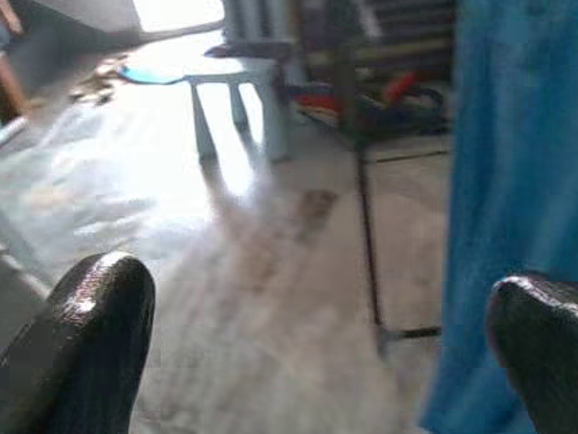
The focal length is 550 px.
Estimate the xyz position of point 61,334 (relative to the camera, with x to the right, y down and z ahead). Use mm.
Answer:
(-29, 15, 69)

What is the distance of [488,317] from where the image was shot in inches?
4.13

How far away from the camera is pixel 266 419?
923 mm

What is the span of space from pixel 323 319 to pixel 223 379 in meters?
0.230

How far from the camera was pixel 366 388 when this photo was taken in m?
0.940

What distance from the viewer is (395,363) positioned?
3.200 feet

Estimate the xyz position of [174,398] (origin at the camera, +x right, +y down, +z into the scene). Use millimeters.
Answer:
(-212, 335, 991)

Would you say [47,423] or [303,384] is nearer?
[47,423]

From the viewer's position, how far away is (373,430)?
87.6cm

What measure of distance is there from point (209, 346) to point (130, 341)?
3.373 ft

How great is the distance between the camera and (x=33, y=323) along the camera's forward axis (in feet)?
0.236

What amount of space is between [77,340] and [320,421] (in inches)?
35.53

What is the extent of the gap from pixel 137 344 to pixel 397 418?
2.887ft

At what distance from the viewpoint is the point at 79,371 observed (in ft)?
0.216

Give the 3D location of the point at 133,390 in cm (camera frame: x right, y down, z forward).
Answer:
(-2.6, 2.9, 9.0)

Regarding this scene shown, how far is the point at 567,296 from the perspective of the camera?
8.2cm

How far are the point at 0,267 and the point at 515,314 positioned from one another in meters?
0.830

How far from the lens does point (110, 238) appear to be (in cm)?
144.0
